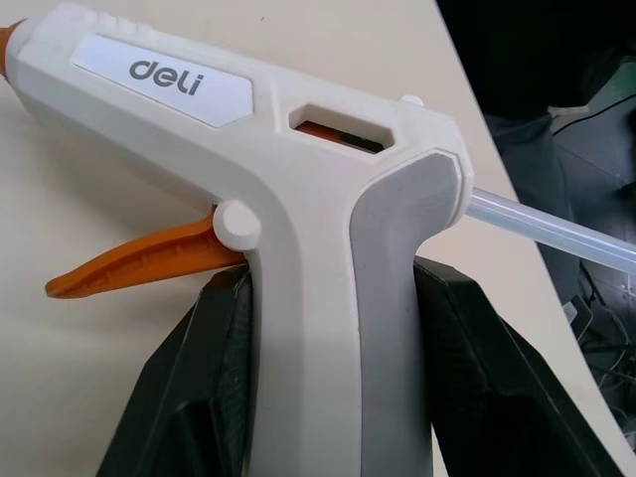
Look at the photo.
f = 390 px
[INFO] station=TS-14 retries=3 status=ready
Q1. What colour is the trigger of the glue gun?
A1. The trigger is orange.

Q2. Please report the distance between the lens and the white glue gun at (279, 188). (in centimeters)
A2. Seen from the camera, the white glue gun at (279, 188) lies at a depth of 8 cm.

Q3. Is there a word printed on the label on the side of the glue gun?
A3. Yes, there is a word printed on the label.

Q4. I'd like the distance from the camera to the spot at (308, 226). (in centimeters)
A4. The spot at (308, 226) sits 8 cm from the camera.

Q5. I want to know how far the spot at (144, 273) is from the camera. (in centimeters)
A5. The distance from the camera to the spot at (144, 273) comes out to 9 cm.

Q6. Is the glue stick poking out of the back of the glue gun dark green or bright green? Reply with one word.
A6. Clear

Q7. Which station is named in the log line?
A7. Station TS-14

